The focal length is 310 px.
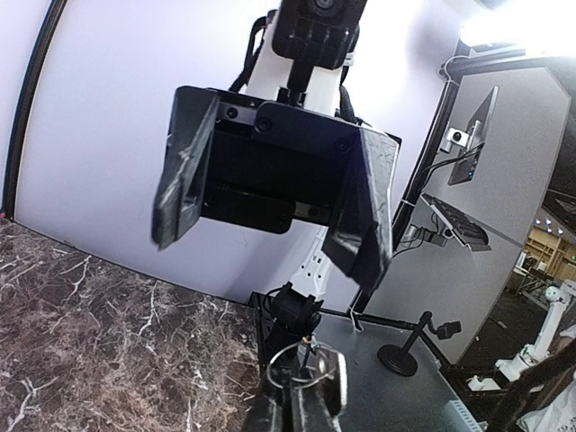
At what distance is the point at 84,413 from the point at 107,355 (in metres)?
0.12

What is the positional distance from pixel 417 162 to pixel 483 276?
0.79 m

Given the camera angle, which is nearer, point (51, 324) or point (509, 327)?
point (51, 324)

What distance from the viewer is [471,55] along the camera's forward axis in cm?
55.9

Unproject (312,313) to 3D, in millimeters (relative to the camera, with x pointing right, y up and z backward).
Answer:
(56, -168, -522)

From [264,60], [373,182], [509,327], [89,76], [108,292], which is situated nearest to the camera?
[373,182]

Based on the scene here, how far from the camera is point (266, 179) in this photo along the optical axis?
0.545 ft

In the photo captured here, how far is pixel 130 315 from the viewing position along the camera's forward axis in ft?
1.66

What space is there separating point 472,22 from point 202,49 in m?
0.60

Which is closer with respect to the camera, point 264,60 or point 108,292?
point 264,60

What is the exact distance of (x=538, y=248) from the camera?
467.3 centimetres

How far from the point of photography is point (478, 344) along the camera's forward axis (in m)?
2.93

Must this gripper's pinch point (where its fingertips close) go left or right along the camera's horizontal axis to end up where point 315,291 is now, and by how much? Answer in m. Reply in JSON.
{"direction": "right", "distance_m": 0.056}

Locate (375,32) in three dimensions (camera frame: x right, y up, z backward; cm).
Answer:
(22.9, 44.6, -63.2)

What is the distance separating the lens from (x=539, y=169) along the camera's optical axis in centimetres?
103.8

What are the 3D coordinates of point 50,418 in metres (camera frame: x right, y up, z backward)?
(-0.280, -0.244, -0.247)

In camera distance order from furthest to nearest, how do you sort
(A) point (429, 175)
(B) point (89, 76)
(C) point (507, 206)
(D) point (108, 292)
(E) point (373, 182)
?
(C) point (507, 206) > (A) point (429, 175) > (B) point (89, 76) > (D) point (108, 292) > (E) point (373, 182)

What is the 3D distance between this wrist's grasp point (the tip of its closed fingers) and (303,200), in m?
0.10

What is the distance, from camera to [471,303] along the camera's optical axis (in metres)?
1.17

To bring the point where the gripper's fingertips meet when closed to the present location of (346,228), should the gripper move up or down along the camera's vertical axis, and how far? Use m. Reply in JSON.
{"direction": "up", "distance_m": 0.049}

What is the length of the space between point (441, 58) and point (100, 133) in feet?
2.88

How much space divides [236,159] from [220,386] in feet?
1.36

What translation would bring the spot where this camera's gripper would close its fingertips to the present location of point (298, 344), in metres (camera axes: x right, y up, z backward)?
(0.030, -0.180, -0.447)

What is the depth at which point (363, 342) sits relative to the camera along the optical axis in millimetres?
722

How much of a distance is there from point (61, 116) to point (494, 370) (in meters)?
1.41

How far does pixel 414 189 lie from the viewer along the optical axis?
29.01 inches
